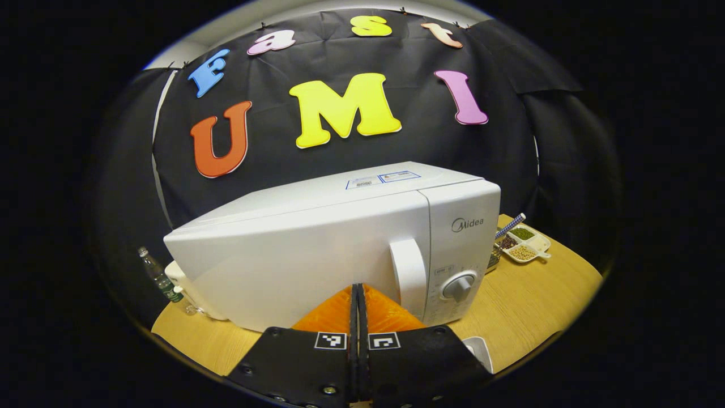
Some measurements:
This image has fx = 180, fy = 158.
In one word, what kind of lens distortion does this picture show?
Fisheye
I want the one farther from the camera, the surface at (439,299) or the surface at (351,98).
the surface at (351,98)
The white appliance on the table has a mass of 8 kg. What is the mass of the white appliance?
The white appliance has a mass of 8 kg.
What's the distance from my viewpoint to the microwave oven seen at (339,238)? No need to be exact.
124 millimetres
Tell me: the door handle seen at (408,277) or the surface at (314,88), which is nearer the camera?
the door handle seen at (408,277)
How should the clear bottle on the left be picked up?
Grip it gently around its body, keeping it upright.
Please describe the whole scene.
A large white appliance sits on a wooden table, with a clear bottle on one side and a divided tray of small foods on the other. Behind it hangs a black cloth decorated with colourful letters. A dark gripper with orange parts reaches in from the bottom.
